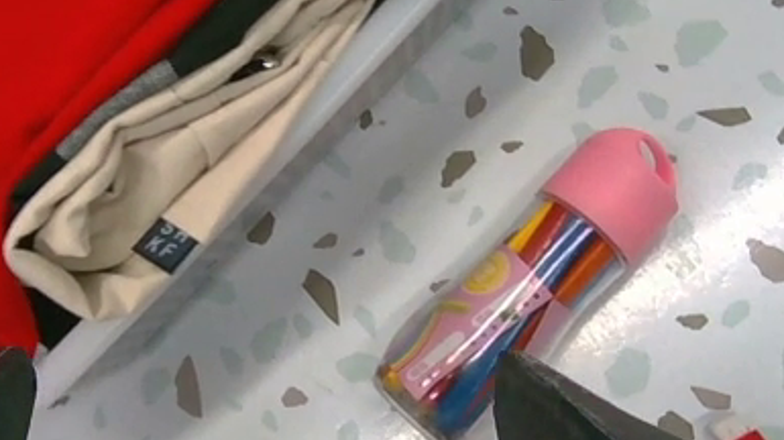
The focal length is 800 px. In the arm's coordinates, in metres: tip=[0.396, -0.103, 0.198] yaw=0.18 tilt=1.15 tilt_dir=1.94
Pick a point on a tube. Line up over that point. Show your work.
Tube: at (506, 306)
Where the gripper would land: (425, 408)
Gap right in the picture ≈ 0.030 m
Gap up in the picture ≈ 0.034 m
Picture right, in the arm's axes = (cos(yaw), sin(yaw)) = (cos(0.18), sin(0.18)) = (0.984, 0.179)
Picture up, in the arm's axes = (-sin(yaw), cos(yaw)) = (-0.179, 0.984)
Move = gap right × picture right + gap up × picture up = 0.030 × (0.984, 0.179) + 0.034 × (-0.179, 0.984) = (0.023, 0.039) m
Goal = tip + move = (0.396, -0.103) + (0.023, 0.039) = (0.419, -0.064) m
Length of the move = √(0.023² + 0.039²) = 0.045 m
Lined up before moving (within 0.02 m)? 0.045 ≥ 0.02, so no
